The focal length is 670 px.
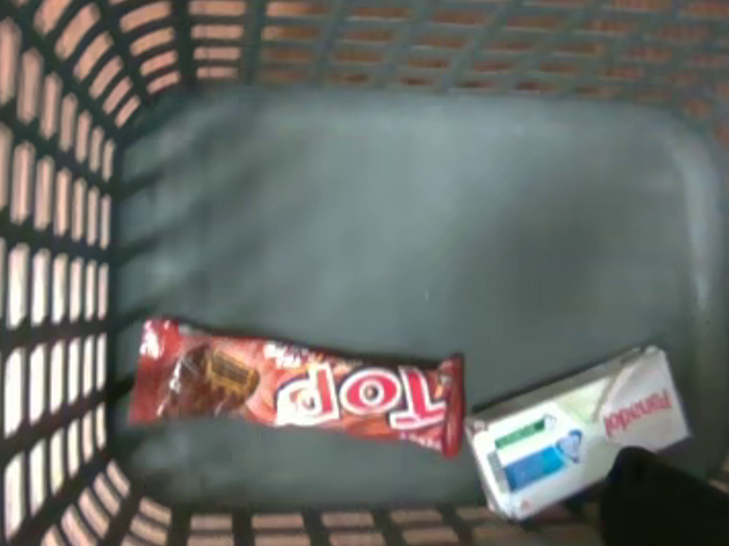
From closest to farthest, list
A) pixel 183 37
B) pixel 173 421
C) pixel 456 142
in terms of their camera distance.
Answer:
pixel 183 37, pixel 173 421, pixel 456 142

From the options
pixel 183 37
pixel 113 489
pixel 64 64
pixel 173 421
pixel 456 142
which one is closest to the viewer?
pixel 64 64

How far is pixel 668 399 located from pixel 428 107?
212 millimetres

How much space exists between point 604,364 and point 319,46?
0.791 feet

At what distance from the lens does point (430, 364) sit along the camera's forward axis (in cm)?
38.5

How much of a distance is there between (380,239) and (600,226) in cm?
13.4

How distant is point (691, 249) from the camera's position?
1.398 feet

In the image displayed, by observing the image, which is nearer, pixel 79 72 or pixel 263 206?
pixel 79 72

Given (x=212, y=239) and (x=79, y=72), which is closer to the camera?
(x=79, y=72)

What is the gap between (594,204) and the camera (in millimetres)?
415

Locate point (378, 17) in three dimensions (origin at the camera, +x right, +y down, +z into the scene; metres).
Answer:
(0.006, -0.114, 0.295)

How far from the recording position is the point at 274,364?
348 mm

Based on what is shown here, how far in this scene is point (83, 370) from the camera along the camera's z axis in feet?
0.970

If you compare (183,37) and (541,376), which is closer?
(183,37)

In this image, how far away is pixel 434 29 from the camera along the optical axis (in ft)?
1.017

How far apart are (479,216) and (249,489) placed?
7.92 inches

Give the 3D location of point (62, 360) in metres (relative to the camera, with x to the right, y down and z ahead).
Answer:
(-0.126, 0.037, 0.267)

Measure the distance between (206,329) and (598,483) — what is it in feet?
0.744

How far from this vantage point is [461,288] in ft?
1.290

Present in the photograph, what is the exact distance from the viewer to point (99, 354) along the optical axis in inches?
12.66

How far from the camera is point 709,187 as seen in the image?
0.427 m

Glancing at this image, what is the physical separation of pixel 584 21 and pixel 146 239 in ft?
0.791

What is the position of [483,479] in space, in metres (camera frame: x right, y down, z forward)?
(0.060, 0.106, 0.357)
